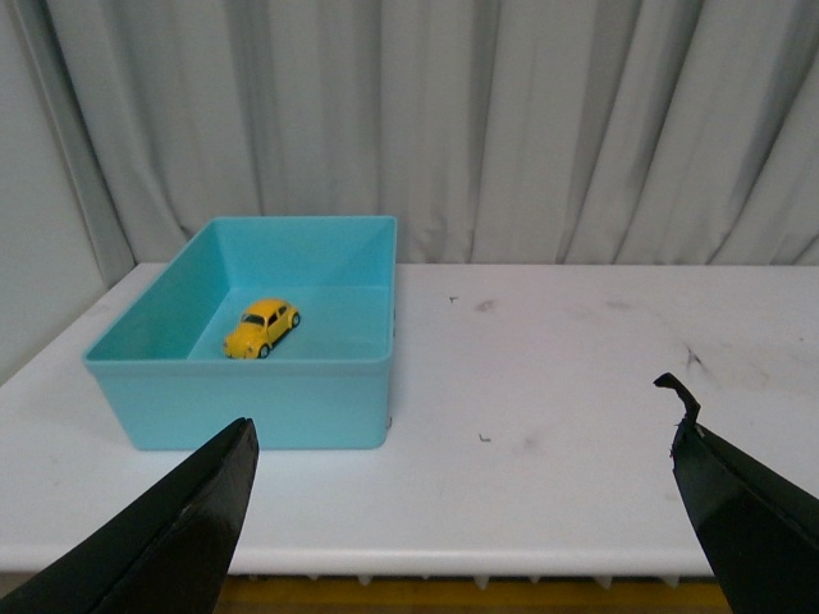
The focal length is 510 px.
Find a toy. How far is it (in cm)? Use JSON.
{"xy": [269, 319], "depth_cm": 54.4}
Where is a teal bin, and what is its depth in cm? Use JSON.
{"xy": [181, 338], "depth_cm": 54.4}
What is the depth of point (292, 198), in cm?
65.6
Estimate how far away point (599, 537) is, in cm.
36.9
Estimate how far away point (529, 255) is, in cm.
68.2
